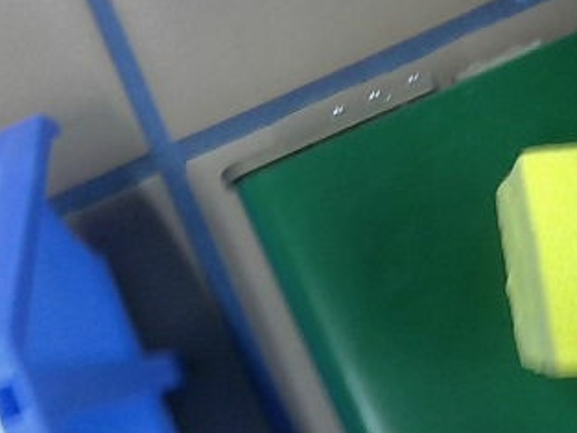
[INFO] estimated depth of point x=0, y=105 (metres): 0.389
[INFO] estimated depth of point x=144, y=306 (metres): 0.369
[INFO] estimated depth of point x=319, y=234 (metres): 0.287
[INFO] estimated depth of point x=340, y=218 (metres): 0.286
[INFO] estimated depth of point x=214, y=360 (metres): 0.361
